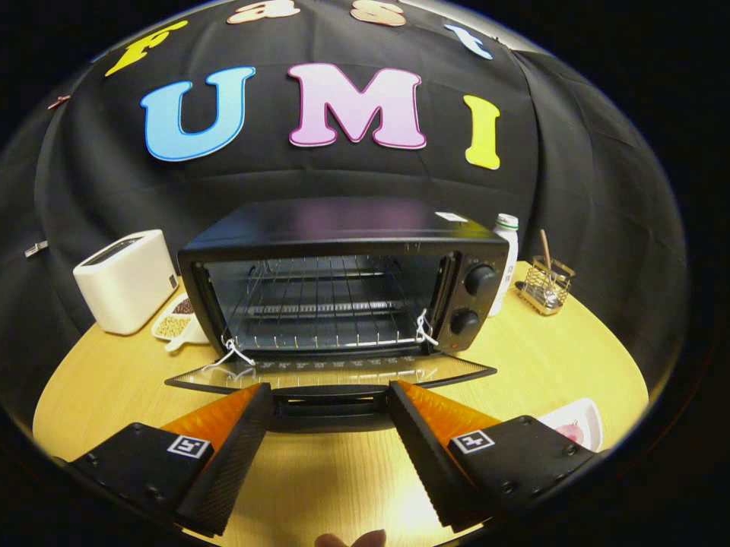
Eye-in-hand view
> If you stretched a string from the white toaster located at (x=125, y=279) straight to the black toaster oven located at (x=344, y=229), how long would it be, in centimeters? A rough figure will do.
Approximately 37 cm.
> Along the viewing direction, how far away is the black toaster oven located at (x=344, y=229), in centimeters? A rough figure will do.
Approximately 23 cm.
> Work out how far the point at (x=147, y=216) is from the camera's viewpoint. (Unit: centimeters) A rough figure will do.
Approximately 46 cm.
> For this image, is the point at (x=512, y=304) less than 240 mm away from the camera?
No.
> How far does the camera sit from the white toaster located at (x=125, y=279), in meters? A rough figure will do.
Approximately 0.25 m.
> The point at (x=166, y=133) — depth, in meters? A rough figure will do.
Approximately 0.36 m.
